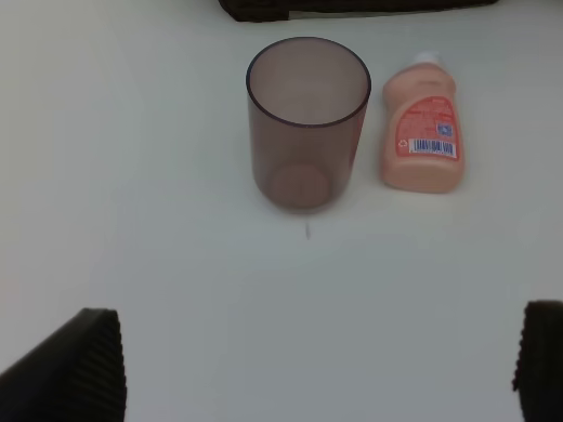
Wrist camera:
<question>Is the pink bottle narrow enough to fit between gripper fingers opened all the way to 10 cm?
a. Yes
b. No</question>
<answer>a. Yes</answer>
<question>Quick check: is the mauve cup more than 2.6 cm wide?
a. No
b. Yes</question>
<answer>b. Yes</answer>
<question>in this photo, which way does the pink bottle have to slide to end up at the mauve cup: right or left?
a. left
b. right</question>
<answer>a. left</answer>
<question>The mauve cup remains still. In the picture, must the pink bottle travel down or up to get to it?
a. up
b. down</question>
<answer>a. up</answer>
